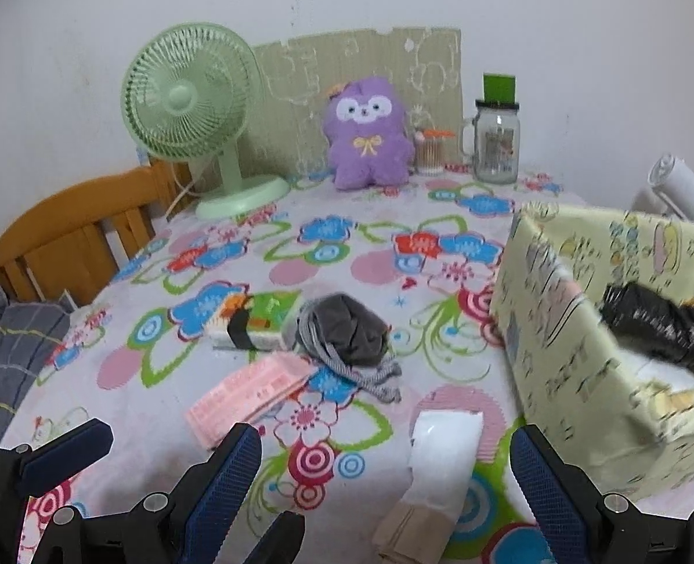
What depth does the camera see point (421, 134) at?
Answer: 0.571m
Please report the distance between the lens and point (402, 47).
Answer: 0.549m
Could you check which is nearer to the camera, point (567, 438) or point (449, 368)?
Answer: Point (567, 438)
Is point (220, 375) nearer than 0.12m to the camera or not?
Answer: No
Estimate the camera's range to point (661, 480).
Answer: 0.092m
